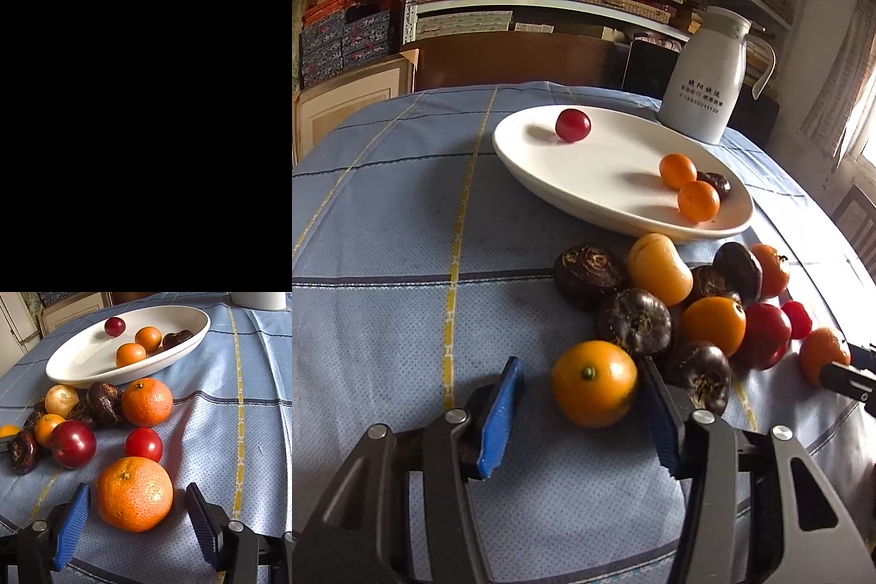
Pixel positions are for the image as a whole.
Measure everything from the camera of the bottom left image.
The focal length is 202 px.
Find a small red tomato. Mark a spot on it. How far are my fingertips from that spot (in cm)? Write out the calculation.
Where the fingertips would meet: at (140, 491), depth ≈ 12.9 cm
Small red tomato: at (143, 444), depth ≈ 14.1 cm
Ahead = object depth - fingertip depth = 14.1 - 12.9 = 1.2 cm
Right of the fingertips ≈ 0.2 cm
Down from the fingertips ≈ -3.0 cm
Total distance = sqrt(ahead^2 + right^2 + down^2) = sqrt(1.2^2 + 0.2^2 + (-3.0)^2) = 3.2 cm
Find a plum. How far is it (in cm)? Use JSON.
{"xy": [74, 443], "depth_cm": 15.4}
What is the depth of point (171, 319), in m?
0.318
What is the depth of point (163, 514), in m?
0.108
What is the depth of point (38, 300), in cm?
126.3
